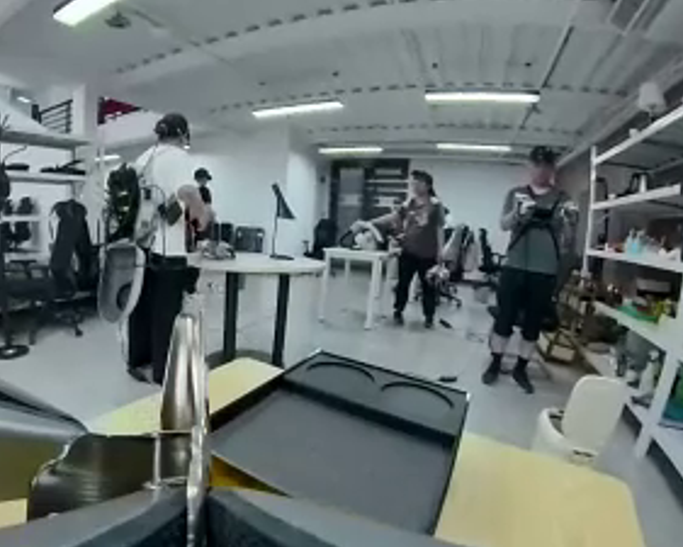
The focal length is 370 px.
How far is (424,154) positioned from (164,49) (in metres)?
14.108

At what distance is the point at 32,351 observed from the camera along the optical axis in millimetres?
6523

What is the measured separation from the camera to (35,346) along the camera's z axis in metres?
6.764

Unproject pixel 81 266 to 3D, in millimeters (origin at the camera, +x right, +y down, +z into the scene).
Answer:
(-7151, -355, 8617)

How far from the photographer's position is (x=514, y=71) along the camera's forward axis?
531.18 inches

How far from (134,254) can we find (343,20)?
30.012ft

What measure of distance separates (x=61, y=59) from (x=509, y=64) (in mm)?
15792

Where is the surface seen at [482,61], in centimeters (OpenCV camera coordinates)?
(535.6, -738.7, 1295.8)

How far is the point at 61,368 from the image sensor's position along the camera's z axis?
6.146 m

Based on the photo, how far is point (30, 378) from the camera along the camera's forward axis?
541.5 centimetres

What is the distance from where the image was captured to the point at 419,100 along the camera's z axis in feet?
55.416

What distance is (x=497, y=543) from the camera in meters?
0.932

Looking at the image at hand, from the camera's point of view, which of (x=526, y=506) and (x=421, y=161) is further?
(x=421, y=161)

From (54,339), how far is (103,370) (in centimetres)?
248.9

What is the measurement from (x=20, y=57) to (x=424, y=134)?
18.597 m

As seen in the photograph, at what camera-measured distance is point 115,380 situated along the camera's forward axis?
243.26 inches

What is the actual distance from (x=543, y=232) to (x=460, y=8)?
6.148 metres

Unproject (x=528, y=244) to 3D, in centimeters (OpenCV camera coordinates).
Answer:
(421.5, -68.2, 856.6)

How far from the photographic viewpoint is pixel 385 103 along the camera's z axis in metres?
17.215
